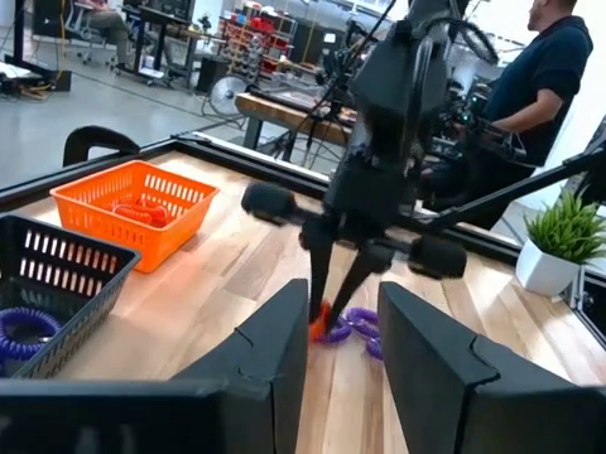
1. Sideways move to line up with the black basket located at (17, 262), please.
25.4 cm left to line up with the black basket located at (17, 262).
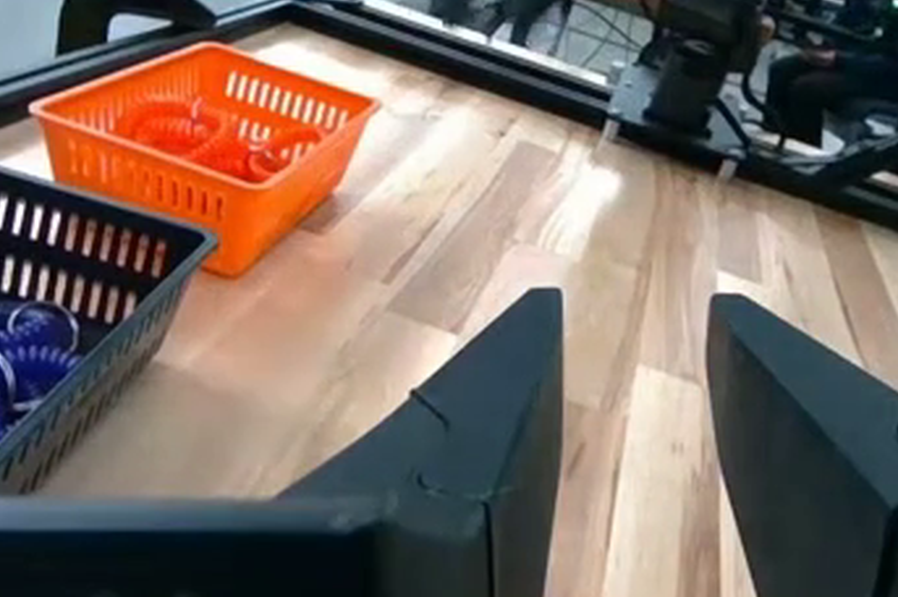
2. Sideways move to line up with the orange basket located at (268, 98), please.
19.6 cm left to line up with the orange basket located at (268, 98).
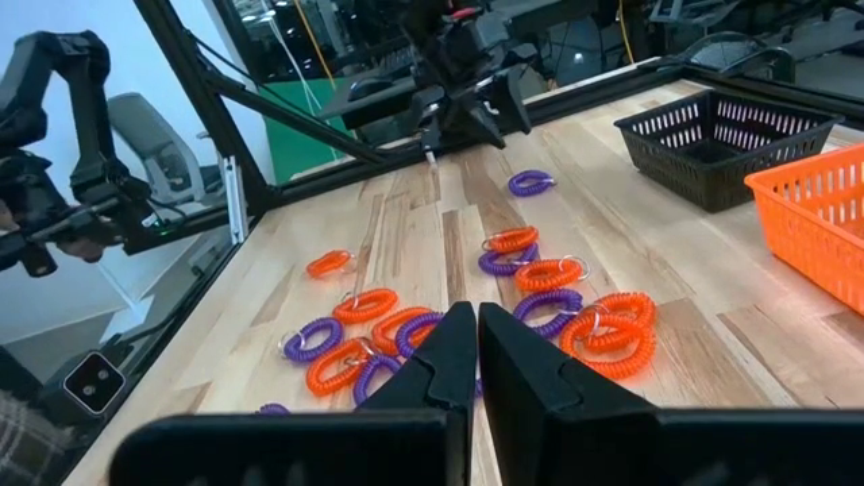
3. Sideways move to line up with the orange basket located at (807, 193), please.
24.2 cm right to line up with the orange basket located at (807, 193).
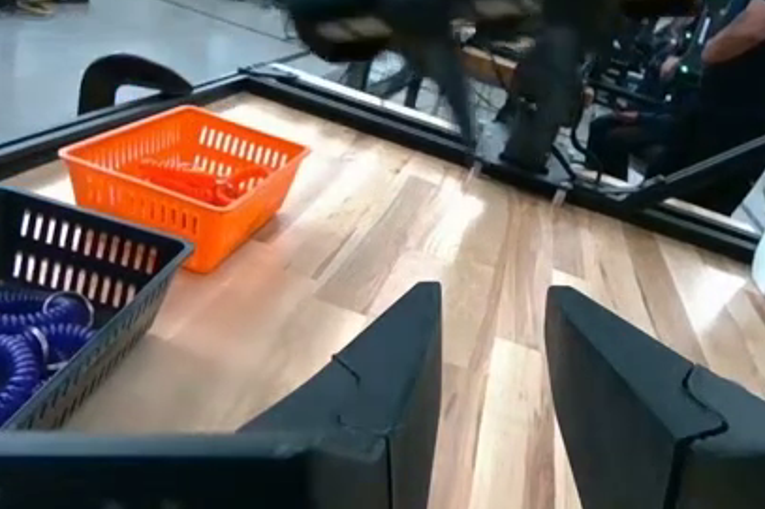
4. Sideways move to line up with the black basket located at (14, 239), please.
25.0 cm left to line up with the black basket located at (14, 239).
